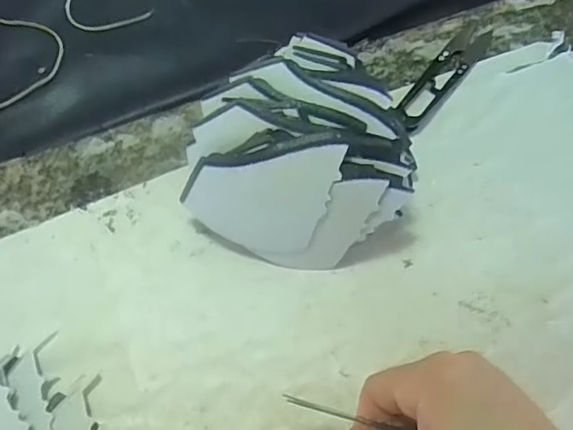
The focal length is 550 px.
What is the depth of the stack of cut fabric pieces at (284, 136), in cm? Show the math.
Edge pixels: (210, 230), (385, 88)
Real size ≈ 12.9 cm
Size in the image = √((385 − 210)² + (230 − 88)²) = 225 px
Distance = focal length × real size ÷ size in the image = 550 × 12.9 ÷ 225 = 31.5 cm
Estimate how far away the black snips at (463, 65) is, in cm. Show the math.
Edge pixels: (491, 30), (407, 132)
Real size ≈ 8.7 cm
Size in the image = √((491 − 407)² + (132 − 30)²) = 132 px
Distance = focal length × real size ÷ size in the image = 550 × 8.7 ÷ 132 = 36.2 cm
